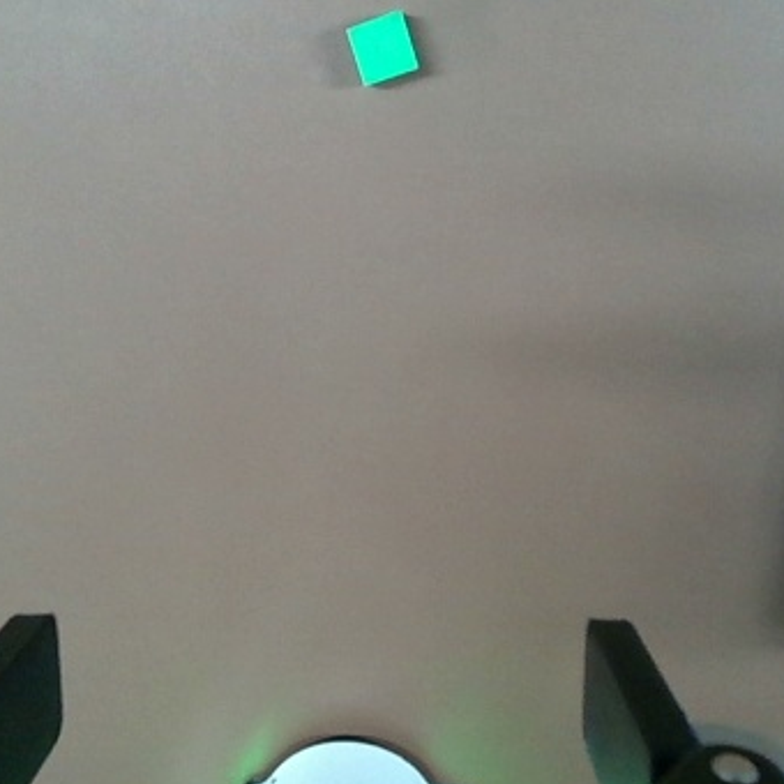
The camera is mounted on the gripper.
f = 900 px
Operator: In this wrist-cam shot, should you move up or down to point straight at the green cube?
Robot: up
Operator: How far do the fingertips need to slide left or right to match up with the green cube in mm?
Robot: 12 right
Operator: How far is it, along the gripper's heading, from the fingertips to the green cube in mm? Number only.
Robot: 397
